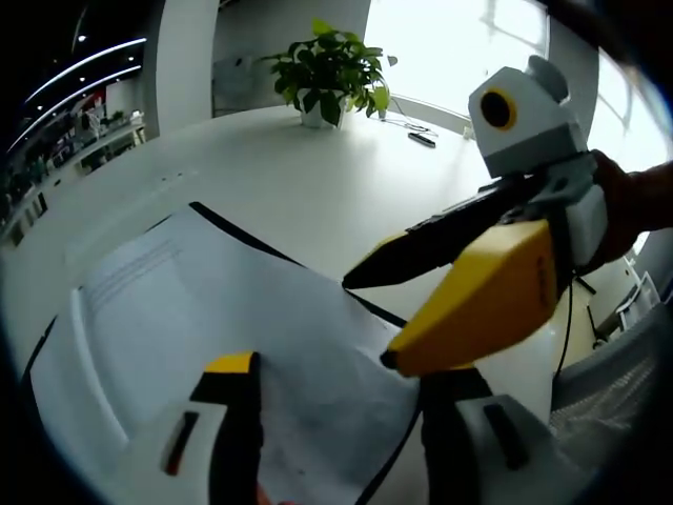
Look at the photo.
camera range to the surface at (178, 385): 91 mm
camera range to the potted plant located at (331, 67): 435 mm
camera range to the surface at (354, 311): 152 mm
camera range to the surface at (327, 304): 150 mm
camera range to the surface at (168, 223): 203 mm
camera range to the surface at (269, 352): 121 mm
the surface at (410, 190) distance from lens: 335 mm
